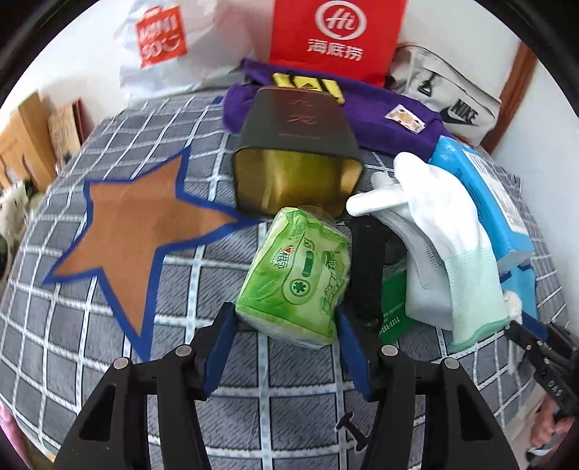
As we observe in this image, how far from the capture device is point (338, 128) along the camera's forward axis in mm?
131

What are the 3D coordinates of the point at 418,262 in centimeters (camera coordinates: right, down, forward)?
(7.9, 0.7, 11.6)

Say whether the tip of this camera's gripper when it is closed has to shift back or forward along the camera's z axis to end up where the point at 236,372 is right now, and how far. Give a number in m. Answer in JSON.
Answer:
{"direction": "back", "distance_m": 0.024}

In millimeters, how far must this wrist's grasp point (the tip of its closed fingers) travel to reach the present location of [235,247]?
53

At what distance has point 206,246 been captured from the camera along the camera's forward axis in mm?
144

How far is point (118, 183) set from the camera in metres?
0.16

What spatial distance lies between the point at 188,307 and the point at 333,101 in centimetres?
19.7

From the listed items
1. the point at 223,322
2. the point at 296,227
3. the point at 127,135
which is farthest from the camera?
the point at 127,135

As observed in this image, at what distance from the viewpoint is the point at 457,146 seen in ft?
0.58

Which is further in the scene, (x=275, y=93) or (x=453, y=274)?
(x=275, y=93)

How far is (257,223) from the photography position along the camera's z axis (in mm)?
158

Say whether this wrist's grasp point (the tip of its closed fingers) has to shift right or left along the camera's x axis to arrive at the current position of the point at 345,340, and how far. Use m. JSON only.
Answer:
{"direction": "right", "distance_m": 0.029}

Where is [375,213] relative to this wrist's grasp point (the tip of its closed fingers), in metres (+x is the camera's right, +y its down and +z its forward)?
(0.056, -0.059, 0.000)

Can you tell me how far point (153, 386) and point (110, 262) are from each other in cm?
11.2

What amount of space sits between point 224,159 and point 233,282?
11.9cm

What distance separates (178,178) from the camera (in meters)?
0.17

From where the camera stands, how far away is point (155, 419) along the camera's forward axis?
8.4cm

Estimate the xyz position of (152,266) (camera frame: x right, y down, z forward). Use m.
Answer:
(-0.090, 0.010, 0.130)

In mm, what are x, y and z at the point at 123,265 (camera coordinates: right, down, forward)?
(-115, 10, 127)

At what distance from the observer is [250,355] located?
0.11m

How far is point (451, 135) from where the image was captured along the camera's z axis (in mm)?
261

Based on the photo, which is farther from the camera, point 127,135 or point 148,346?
point 127,135

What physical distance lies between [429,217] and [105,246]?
0.754 ft

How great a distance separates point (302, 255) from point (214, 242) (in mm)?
67

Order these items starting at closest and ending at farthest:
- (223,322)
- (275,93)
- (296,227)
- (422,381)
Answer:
1. (422,381)
2. (223,322)
3. (296,227)
4. (275,93)

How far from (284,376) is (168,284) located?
0.292ft
